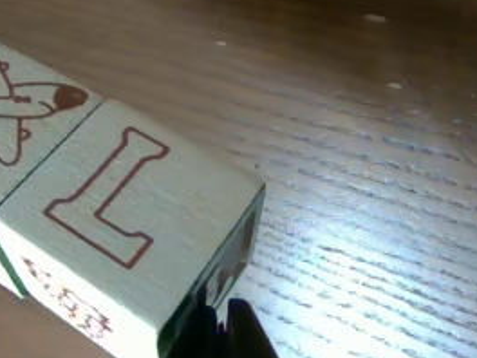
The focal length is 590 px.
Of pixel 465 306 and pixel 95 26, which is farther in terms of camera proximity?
pixel 95 26

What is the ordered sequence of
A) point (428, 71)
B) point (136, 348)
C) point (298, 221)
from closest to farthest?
point (136, 348)
point (428, 71)
point (298, 221)

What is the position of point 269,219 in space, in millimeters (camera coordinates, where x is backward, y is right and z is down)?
(-171, 9, 11)

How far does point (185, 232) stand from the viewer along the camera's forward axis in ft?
0.273

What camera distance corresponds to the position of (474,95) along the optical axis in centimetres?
14.1

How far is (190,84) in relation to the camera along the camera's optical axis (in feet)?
0.571

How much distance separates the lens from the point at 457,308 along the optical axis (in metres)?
0.153

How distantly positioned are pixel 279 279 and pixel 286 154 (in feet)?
0.121

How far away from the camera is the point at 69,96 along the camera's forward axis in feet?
0.313

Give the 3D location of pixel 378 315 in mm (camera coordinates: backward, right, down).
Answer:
(-163, 37, 36)

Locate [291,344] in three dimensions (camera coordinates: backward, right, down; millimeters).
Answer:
(-176, 15, 48)

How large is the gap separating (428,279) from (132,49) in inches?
4.26

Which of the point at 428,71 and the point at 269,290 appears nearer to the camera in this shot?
the point at 428,71

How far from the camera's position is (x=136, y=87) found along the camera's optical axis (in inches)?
7.18

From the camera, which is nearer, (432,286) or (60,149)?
(60,149)

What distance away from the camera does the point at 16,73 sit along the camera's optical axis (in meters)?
0.098

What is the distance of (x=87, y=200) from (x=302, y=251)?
95 mm

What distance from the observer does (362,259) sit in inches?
6.37

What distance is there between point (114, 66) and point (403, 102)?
0.091 meters

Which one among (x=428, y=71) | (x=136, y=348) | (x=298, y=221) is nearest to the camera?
(x=136, y=348)

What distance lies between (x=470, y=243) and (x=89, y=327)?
0.324 feet

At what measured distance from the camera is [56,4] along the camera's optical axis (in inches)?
7.50

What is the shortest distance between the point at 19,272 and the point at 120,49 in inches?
4.18
